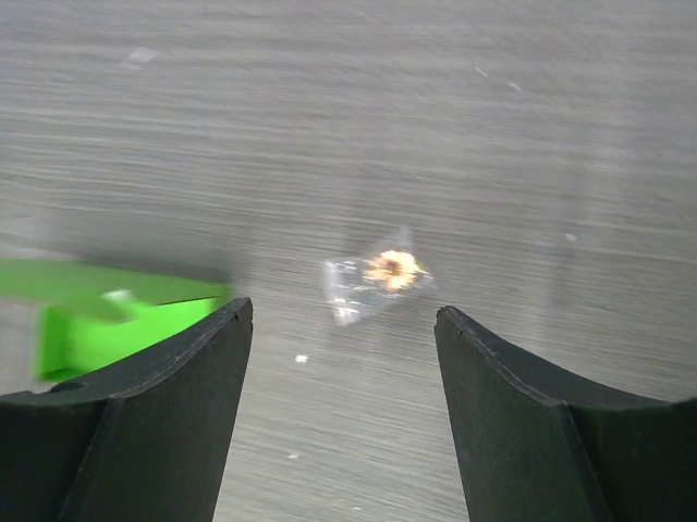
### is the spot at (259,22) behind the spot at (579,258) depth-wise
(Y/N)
Y

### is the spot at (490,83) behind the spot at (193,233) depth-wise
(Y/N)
N

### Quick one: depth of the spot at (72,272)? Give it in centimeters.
25.2 cm

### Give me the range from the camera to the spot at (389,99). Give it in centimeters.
25.9 cm

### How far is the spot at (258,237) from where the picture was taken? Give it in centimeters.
27.7 cm

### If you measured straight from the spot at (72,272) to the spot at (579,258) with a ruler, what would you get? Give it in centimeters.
29.3 cm

